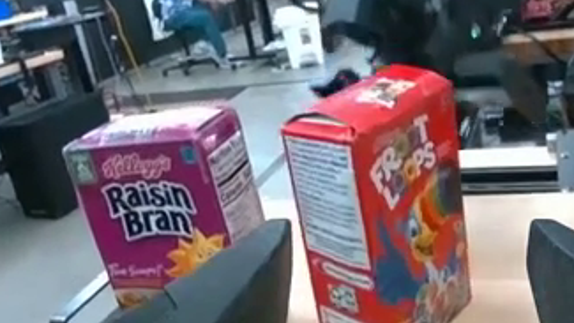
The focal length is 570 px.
Of the spot at pixel (67, 108) and the red box at (380, 214), which lies nearer to the camera?
the red box at (380, 214)
Can you tell if the spot at pixel (302, 198) is closer to the camera than the spot at pixel (11, 120)?
yes
Which of the spot at pixel (115, 198) and the spot at pixel (424, 119) is at the greater distance from the camera?
the spot at pixel (115, 198)
What depth does the camera see the spot at pixel (241, 152) at (mm)?
285 millimeters
